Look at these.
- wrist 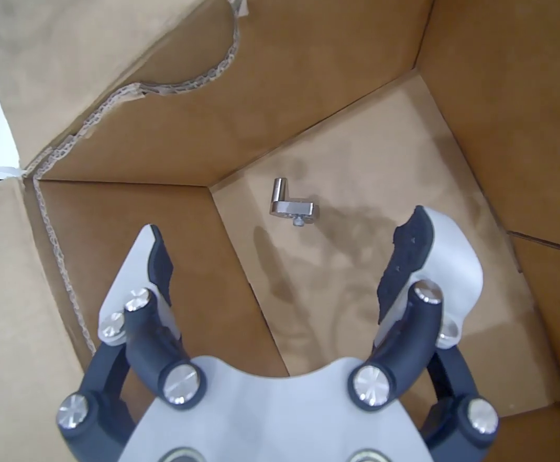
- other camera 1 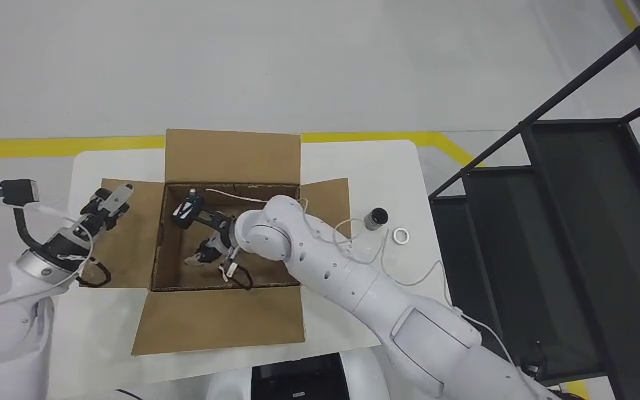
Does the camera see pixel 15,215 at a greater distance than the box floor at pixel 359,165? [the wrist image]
No
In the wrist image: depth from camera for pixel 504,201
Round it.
That's 15 centimeters.
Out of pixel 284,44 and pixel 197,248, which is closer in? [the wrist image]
Going with pixel 284,44.
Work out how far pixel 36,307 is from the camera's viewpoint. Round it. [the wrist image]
The depth is 12 centimeters.
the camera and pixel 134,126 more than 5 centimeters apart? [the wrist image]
Yes
